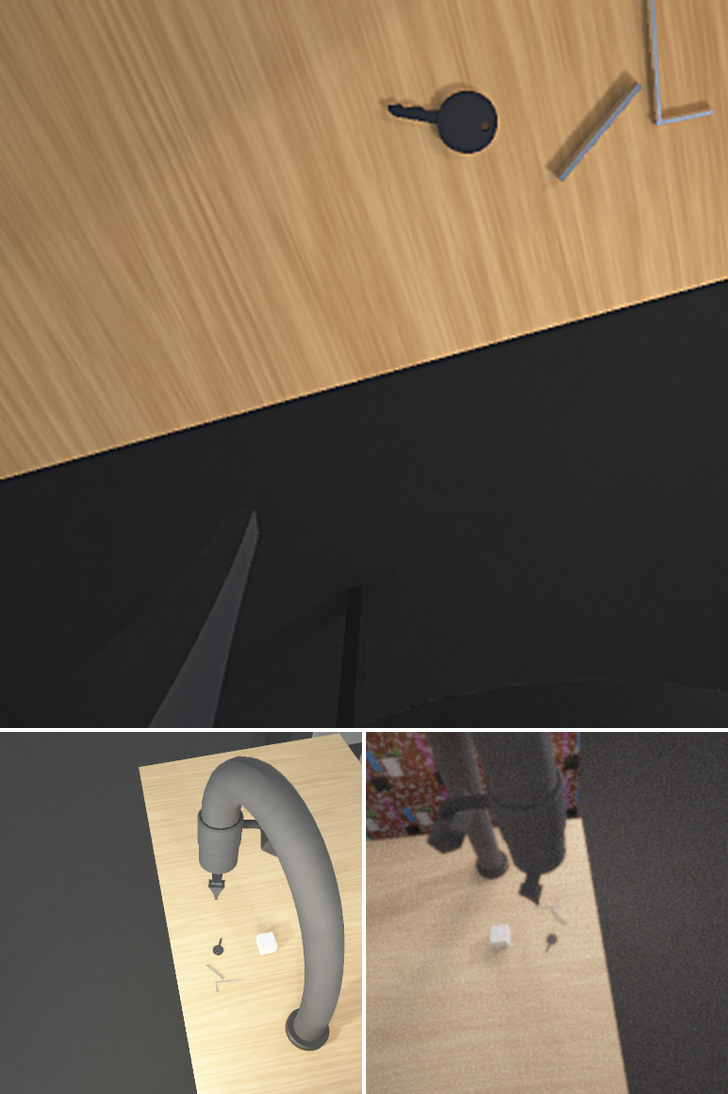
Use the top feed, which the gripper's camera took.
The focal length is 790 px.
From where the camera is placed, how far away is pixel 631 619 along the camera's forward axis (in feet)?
5.709

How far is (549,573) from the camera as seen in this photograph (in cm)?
168.2

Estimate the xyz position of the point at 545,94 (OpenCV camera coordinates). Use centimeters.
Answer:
(8.2, -12.1, 35.0)

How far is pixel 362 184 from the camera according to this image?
1.233ft

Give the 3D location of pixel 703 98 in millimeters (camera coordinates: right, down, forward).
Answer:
(154, -121, 346)

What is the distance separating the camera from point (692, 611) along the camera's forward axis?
1721 millimetres

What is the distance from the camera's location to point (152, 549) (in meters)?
1.690

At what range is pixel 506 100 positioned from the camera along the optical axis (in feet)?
1.157

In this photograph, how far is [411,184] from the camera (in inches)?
14.74

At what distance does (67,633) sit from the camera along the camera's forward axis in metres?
1.818

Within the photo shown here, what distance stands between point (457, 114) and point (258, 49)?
0.091 metres

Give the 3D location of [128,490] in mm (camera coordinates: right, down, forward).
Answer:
(-455, 248, 1618)

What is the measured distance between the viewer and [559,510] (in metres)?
1.598

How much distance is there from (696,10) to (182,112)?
229 millimetres
